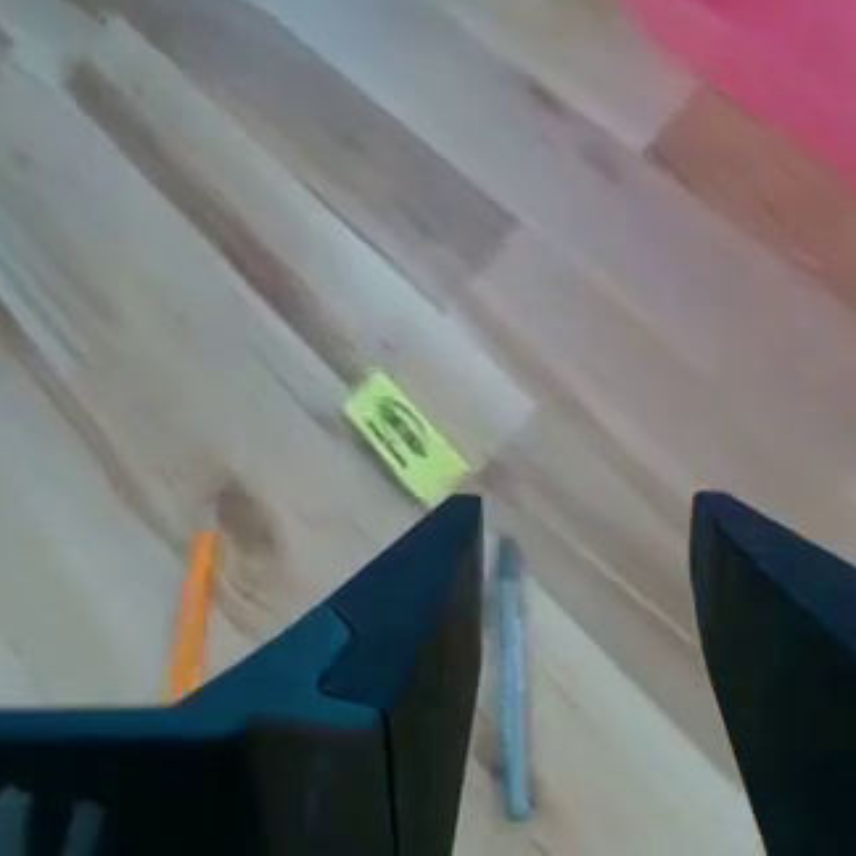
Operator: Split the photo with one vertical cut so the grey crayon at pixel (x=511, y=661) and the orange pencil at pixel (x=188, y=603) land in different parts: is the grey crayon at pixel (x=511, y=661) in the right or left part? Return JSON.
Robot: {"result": "right"}
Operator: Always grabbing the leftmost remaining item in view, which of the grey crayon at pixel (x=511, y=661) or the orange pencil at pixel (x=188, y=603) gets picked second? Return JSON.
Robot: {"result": "the grey crayon"}
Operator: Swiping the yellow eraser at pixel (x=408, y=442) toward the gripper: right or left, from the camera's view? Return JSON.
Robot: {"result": "right"}
